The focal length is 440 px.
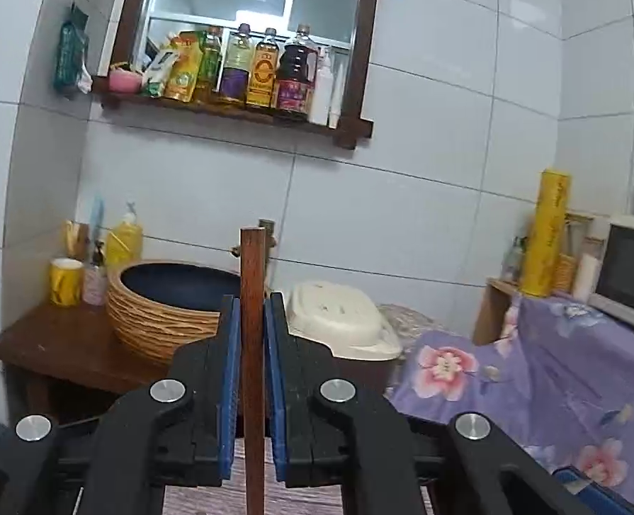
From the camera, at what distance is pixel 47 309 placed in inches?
35.90

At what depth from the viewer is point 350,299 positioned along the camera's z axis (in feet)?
2.976

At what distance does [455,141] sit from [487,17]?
0.436 meters

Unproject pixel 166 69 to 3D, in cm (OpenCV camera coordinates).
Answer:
(-37.6, -47.4, 97.7)

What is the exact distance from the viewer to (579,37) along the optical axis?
114.7cm

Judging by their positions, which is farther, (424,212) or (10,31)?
(424,212)

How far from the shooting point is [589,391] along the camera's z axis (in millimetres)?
816

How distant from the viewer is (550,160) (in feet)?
4.310

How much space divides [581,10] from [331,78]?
3.155 feet

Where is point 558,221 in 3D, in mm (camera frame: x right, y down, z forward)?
(695, -78, 1105)

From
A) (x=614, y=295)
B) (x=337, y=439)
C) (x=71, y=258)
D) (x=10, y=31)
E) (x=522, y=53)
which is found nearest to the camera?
(x=337, y=439)

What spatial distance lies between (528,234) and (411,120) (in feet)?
1.855

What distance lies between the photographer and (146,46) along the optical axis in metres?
1.042

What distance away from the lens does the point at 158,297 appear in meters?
1.011

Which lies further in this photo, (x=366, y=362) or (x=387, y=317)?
(x=387, y=317)

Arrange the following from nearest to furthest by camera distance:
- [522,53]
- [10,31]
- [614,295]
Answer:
[10,31], [614,295], [522,53]

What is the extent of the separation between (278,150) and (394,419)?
44.62 inches

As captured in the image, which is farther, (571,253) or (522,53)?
(522,53)

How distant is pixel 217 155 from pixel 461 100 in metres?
0.748

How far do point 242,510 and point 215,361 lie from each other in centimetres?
50.9

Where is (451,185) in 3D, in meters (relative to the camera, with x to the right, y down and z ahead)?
(0.412, -0.207, 1.265)

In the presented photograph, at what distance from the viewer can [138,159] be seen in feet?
3.597

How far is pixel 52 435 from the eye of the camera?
6.5 centimetres
